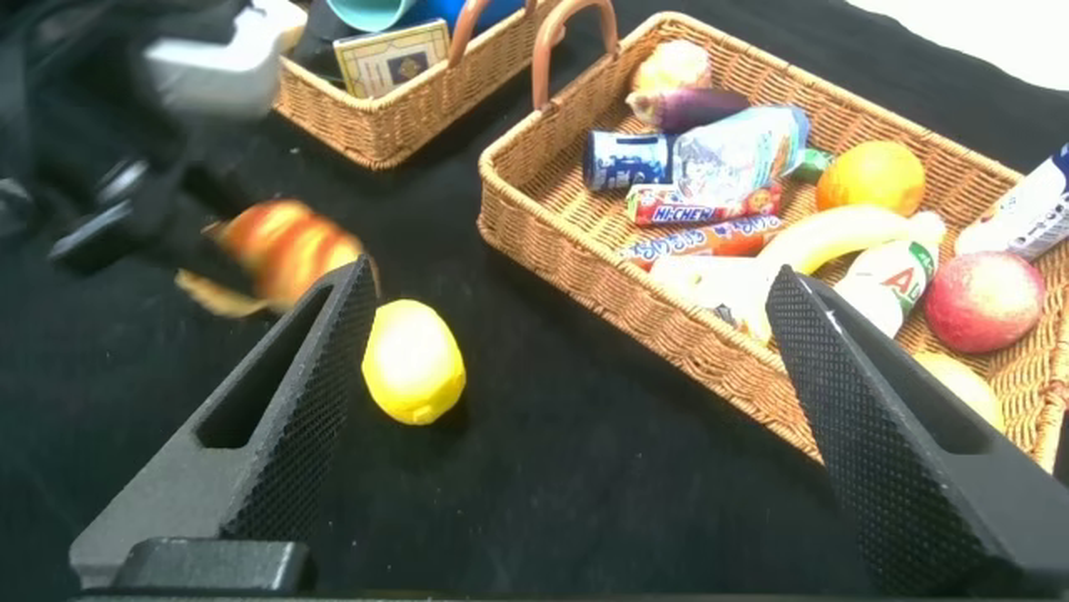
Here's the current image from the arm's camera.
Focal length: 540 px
As seen in the frame, should the lemon at pixel 413,362 be carried up or down to reach the golden striped croissant at pixel 284,241?
Up.

Based on the image, is the lemon at pixel 413,362 more than 3 centimetres across? Return a boolean.
True

For horizontal centring in the photo, must the golden striped croissant at pixel 284,241 travel left or right?
Right.

